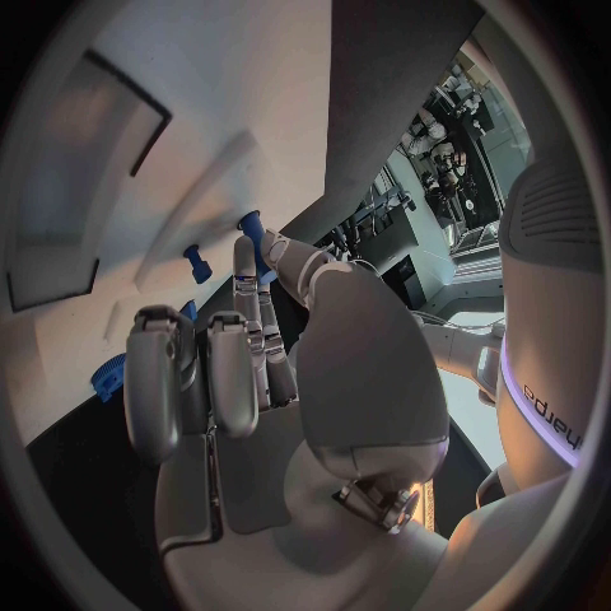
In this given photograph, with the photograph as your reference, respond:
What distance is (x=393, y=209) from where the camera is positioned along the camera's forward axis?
1273mm

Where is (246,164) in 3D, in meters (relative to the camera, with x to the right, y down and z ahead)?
(-0.030, -0.061, 0.080)

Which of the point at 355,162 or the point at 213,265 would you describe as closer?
the point at 213,265

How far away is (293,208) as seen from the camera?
0.193m

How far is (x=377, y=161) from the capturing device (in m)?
0.239

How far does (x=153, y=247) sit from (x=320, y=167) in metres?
0.150

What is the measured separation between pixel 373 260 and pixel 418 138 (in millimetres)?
1615

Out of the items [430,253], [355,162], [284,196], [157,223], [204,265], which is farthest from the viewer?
[430,253]

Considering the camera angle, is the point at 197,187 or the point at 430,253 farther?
the point at 430,253

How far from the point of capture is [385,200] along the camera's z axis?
121.7 cm

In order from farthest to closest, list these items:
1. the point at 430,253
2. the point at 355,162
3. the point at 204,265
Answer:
the point at 430,253 > the point at 355,162 > the point at 204,265

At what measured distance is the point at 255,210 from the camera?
0.130 m

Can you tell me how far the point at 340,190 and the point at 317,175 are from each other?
0.459 ft

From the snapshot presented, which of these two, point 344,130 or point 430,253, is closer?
point 344,130

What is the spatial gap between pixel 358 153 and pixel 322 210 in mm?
139

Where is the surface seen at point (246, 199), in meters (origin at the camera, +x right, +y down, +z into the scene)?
(-0.038, -0.059, 0.107)

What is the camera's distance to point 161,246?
0.079 metres

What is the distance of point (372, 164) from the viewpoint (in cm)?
24.5

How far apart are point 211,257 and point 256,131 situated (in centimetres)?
10.0

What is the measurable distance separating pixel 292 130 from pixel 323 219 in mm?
317

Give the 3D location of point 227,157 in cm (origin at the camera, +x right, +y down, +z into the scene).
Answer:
(-3.7, -5.9, 7.0)

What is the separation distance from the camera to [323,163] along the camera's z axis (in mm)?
145

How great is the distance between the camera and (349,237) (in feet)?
2.335
